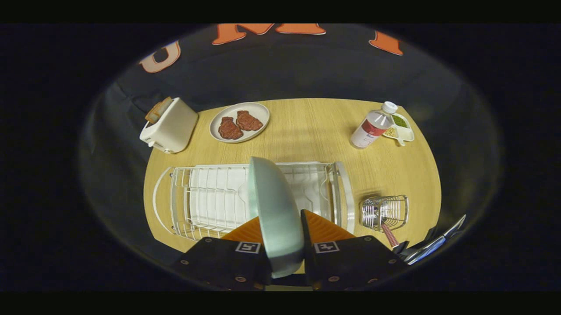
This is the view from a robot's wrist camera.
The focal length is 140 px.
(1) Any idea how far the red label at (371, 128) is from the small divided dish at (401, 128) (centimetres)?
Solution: ~23.4 centimetres
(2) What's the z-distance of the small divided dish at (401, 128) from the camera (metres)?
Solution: ~0.351 metres
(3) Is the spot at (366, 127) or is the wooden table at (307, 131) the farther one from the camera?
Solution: the wooden table at (307, 131)
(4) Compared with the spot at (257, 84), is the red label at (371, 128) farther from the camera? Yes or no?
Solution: no
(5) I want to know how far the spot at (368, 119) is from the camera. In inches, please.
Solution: ~10.1 inches
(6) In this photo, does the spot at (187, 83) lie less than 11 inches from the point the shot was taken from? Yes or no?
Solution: no
